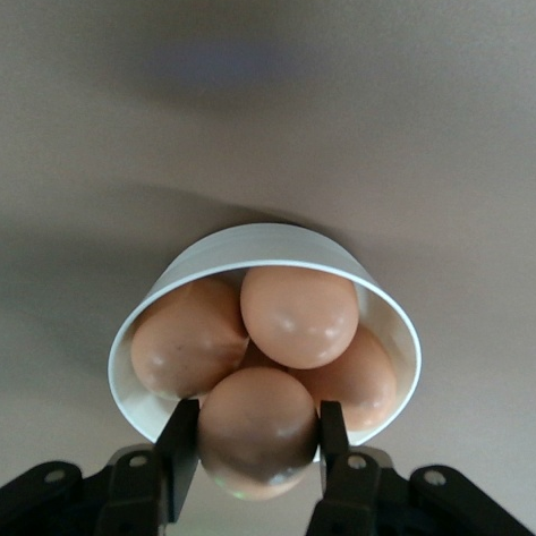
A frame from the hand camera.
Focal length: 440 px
Now find how far the round white bowl seen at (x=266, y=247) is from the egg seen at (x=256, y=432).
Approx. 59 mm.

Across, is the egg bigger than 22 mm?
Yes.

How far is the egg from me, looking through this camera?
Approx. 131 mm.

i need the depth for the round white bowl
Approx. 150 mm.

